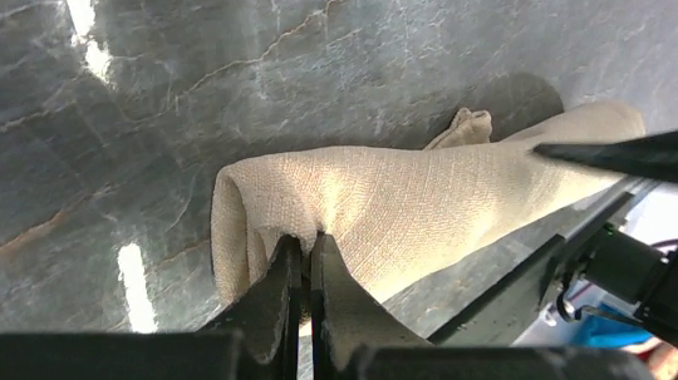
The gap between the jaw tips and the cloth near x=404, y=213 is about 0.037 m.
